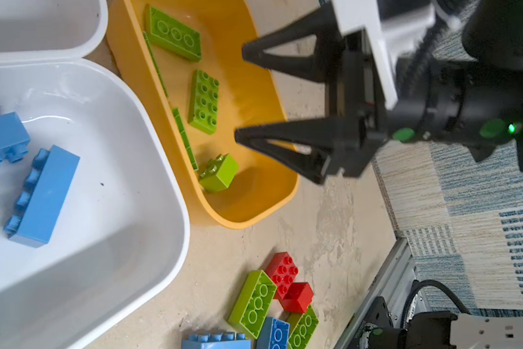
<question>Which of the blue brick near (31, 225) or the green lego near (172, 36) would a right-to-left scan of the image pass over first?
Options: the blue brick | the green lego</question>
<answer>the green lego</answer>
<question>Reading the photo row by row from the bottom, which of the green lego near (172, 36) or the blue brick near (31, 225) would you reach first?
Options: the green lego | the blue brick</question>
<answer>the blue brick</answer>
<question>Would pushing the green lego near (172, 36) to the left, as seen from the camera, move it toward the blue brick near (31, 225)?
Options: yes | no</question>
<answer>yes</answer>
